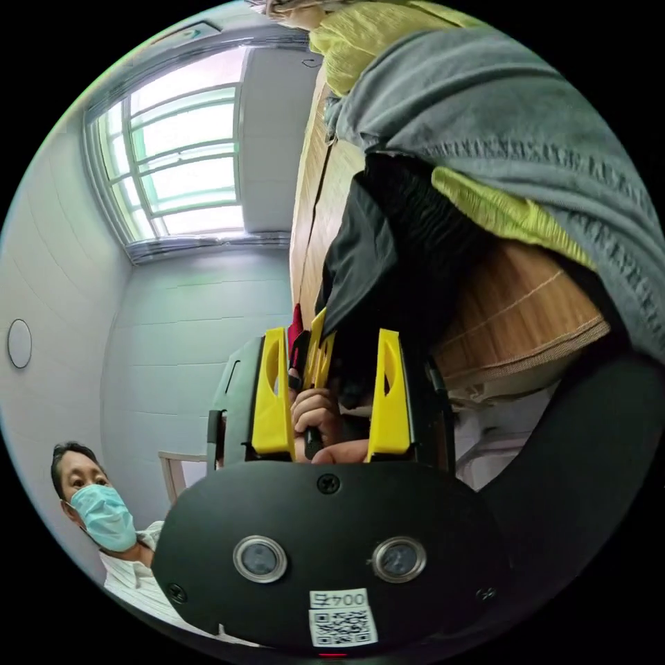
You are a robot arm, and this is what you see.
How far does the surface at (211, 371) lie from the point of view of this shot (feet)? Leave out the unit.
Answer: 6.4
How far into the scene is the surface at (426, 201), counting from the camera (feet)? Leave out the unit.
Answer: 0.4
does the surface at (218, 255) exceed 4.3 feet in distance from the camera
Answer: yes
Compute the norm of the vector from the surface at (431, 273) to the surface at (211, 371). Report lengths in feet. Leave out the unit.
Answer: 7.9
Depth reading at the surface at (250, 243) (feet)? Leave out the unit.
Answer: 8.1
Find the distance between the surface at (460, 334) and the camera. Report lengths in feet. Leave out the unit.
Answer: 0.5
Checking: how far is the surface at (218, 255) from the surface at (172, 275) (feet)? Leave out the unit.
Answer: 2.6
what is distance of the surface at (431, 273) to the camera
Report lengths in feet. Leave out the unit.
Answer: 0.5
